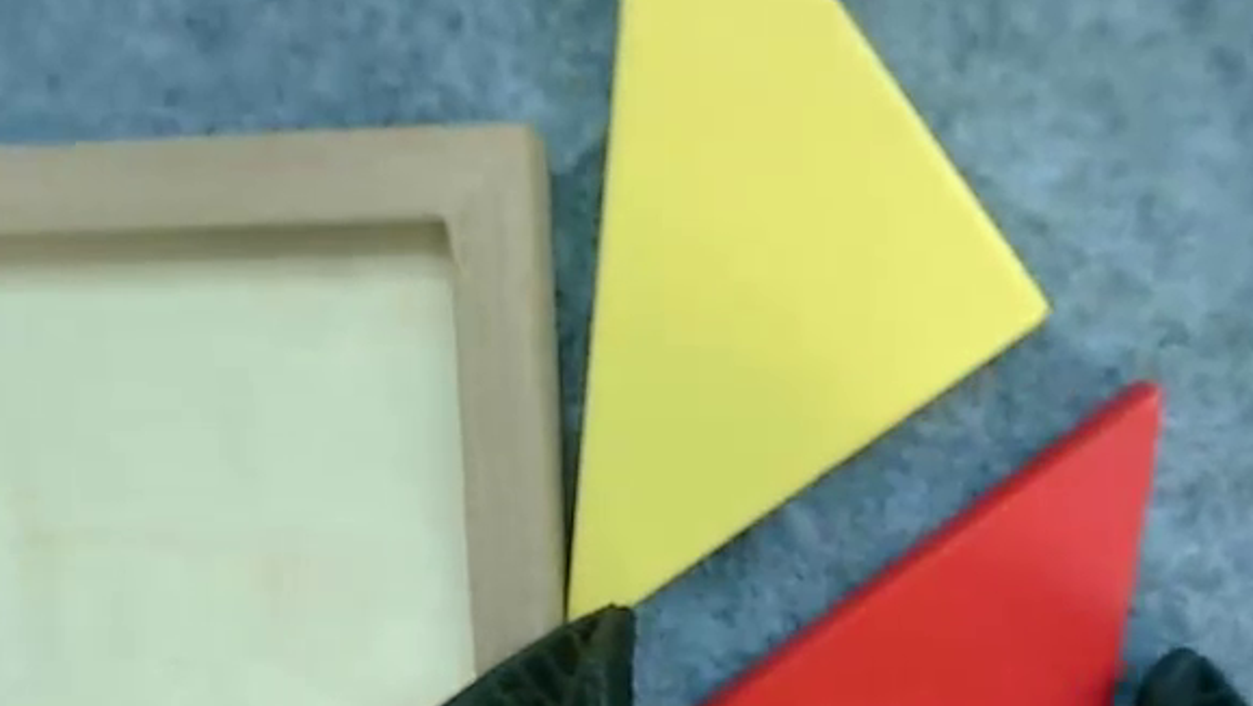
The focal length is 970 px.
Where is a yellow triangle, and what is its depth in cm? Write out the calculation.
Position in the image: (806, 273)
Edges: (600, 266), (1046, 306)
Span in the image = √((1046 - 600)² + (306 - 266)²) = 448 px
Physical span ≈ 4.9 cm
Depth = focal length × physical span / span in the image = 970 × 4.9 / 448 = 10.6 cm
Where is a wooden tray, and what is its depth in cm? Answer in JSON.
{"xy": [267, 518], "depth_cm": 12.7}
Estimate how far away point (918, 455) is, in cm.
11.8
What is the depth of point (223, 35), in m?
0.119
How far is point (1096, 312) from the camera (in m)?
0.113
